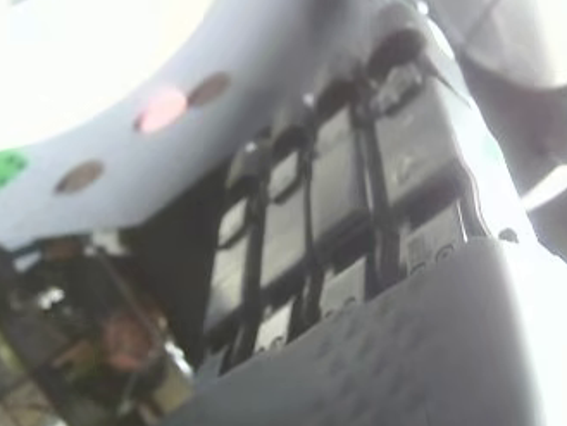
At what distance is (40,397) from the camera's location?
266.5 centimetres

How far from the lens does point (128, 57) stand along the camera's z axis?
0.357 meters

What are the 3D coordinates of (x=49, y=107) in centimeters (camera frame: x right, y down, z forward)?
(-14.2, -6.3, 34.1)

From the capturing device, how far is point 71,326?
9.055 feet

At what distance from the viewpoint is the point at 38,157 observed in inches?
17.50

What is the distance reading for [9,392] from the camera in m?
2.608

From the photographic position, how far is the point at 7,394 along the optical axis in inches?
102.50

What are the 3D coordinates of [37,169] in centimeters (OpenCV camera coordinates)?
(-20.5, -3.6, 46.4)

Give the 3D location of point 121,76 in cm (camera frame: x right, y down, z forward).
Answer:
(-10.5, -8.7, 36.8)

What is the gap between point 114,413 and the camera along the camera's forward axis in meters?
2.802

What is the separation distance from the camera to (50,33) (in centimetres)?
29.8

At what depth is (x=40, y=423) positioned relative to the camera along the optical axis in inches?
104.77
